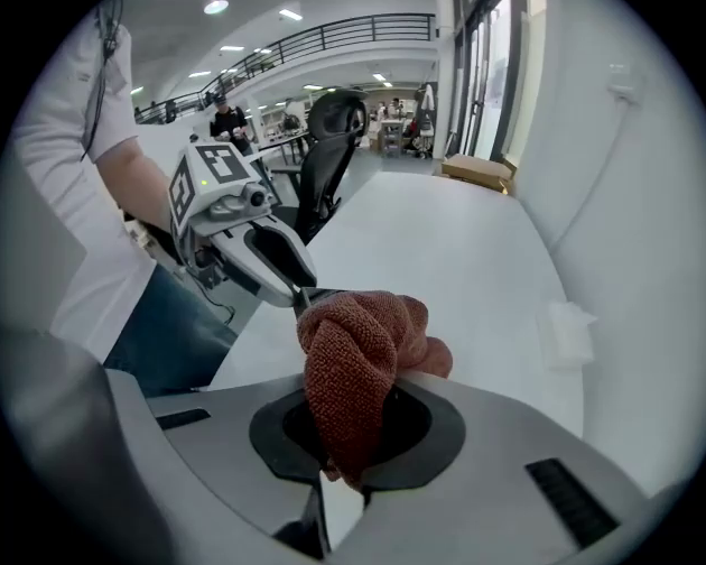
Query: Is the gap between the camera and the rust-red cloth @ (356, 353) smaller than 10 cm?
Result: yes
Query: I'm trying to tell which is farther from the camera, the spot at pixel (428, 160) or the spot at pixel (516, 285).
Result: spot at pixel (428, 160)
Query: Let me know the depth of the spot at pixel (467, 362). Answer in centimetres. Just the number.
Result: 19.0
Query: Does the spot at pixel (259, 194) appear deeper in the image than the spot at pixel (310, 228)?
Result: no
Query: Of the spot at pixel (451, 233) and the spot at pixel (338, 398), which is a longer way from the camera?
Result: spot at pixel (451, 233)
Query: Please estimate how far the rust-red cloth @ (356, 353) lies from the spot at pixel (338, 398). Answer in centimetres. Just the number.
Result: 2.1
